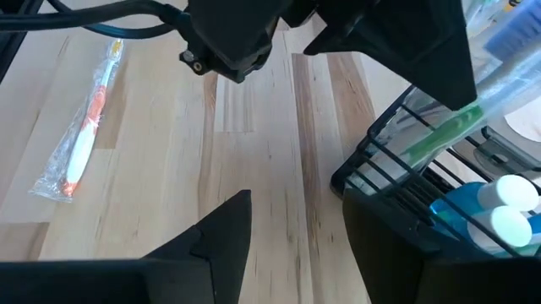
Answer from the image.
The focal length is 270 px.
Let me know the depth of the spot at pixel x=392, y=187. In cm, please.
19.9 cm
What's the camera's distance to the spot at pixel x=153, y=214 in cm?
23.6 cm
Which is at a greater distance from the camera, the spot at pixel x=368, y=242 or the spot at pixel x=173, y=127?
The spot at pixel x=173, y=127
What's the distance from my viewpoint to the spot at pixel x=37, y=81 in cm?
28.9 cm
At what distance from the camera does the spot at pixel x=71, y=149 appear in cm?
25.5 cm
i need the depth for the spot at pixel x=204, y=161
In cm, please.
26.2 cm
